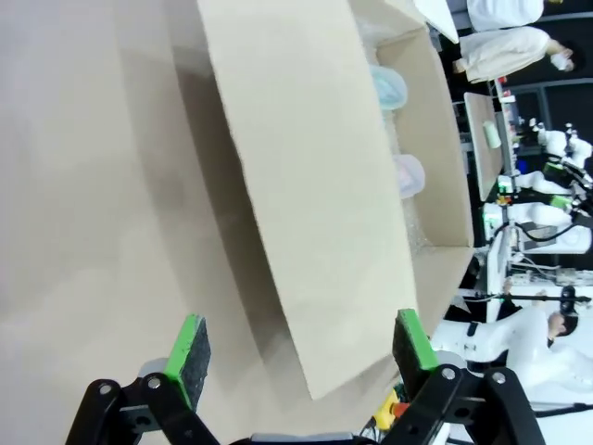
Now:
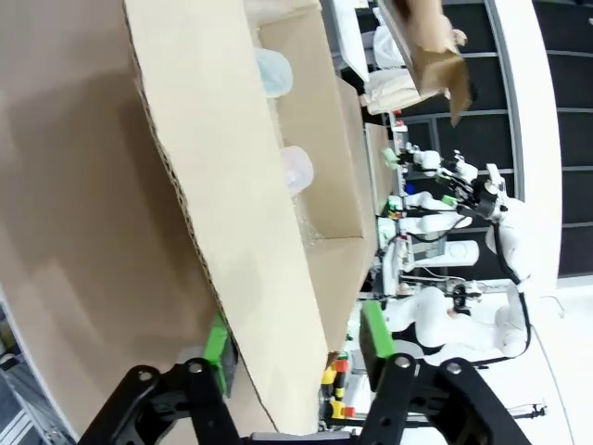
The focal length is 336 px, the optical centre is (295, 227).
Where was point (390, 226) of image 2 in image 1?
[497, 214]
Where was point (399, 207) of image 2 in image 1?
[509, 189]
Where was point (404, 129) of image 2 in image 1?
[512, 99]
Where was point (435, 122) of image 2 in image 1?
[544, 92]
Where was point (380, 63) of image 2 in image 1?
[477, 26]
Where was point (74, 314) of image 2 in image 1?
out of view
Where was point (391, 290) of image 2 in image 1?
[495, 288]
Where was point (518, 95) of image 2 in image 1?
out of view
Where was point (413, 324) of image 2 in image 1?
[506, 354]
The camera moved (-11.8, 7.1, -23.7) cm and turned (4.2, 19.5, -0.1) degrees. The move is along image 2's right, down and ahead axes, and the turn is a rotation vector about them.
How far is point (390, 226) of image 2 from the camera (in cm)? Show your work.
In image 1: (497, 214)
Lens distortion: too large to triangulate
Estimated depth ≈ 240.3 cm
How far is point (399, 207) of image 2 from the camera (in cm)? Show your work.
In image 1: (509, 189)
Lens distortion: too large to triangulate
Estimated depth ≈ 299.9 cm
